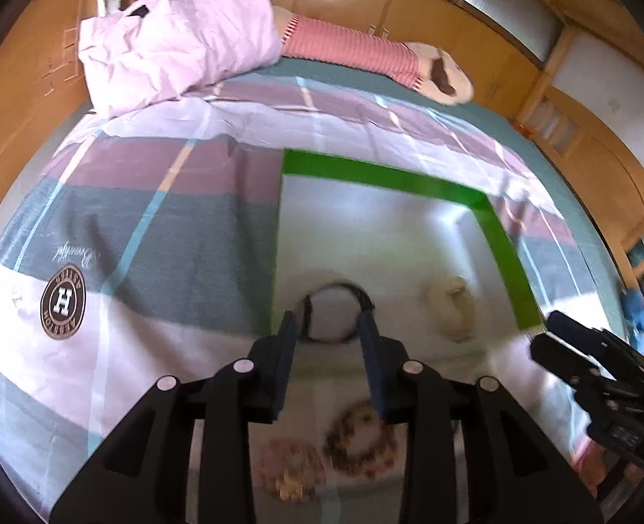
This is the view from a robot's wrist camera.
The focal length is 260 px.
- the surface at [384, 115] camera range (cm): 53
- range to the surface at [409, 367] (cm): 8
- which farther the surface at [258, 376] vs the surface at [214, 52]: surface at [214, 52]
